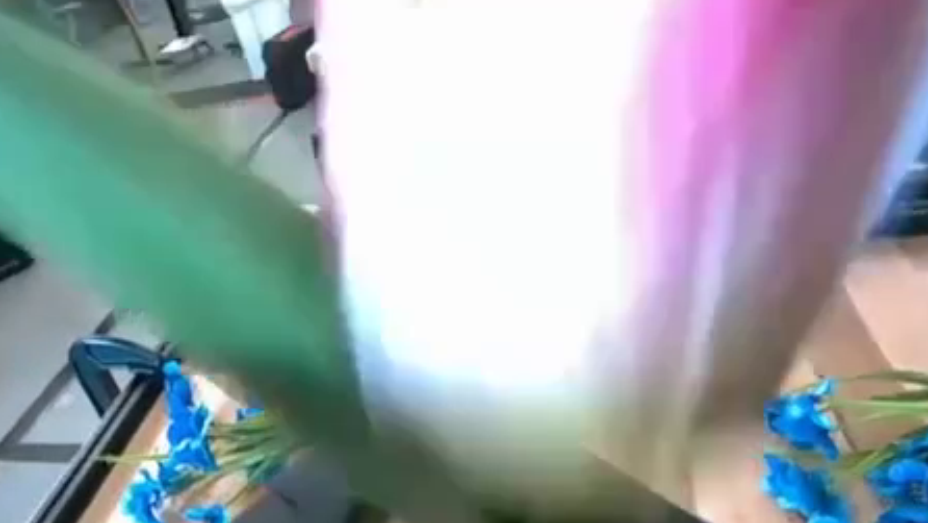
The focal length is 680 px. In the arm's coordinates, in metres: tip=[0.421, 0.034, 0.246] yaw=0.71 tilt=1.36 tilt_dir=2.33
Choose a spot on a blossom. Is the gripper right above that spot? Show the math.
Blossom: pixel (800, 419)
Where the gripper would land: below the image
Error right in the image ≈ 0.176 m
Error up in the image ≈ 0.210 m
Image right, in the arm's axes = (cos(yaw), sin(yaw)) = (cos(0.71), sin(0.71)) = (0.758, 0.652)
Image up, in the arm's axes = (-sin(yaw), cos(yaw)) = (-0.652, 0.758)
Move = error right × image right + error up × image up = 0.176 × (0.758, 0.652) + 0.210 × (-0.652, 0.758) = (-0.004, 0.274) m
Goal = tip + move = (0.421, 0.034) + (-0.004, 0.274) = (0.417, 0.308) m
Distance to move = √((-0.004)² + 0.274²) = 0.274 m
Lined up (within 0.02 m)? 0.274 ≥ 0.02, so no
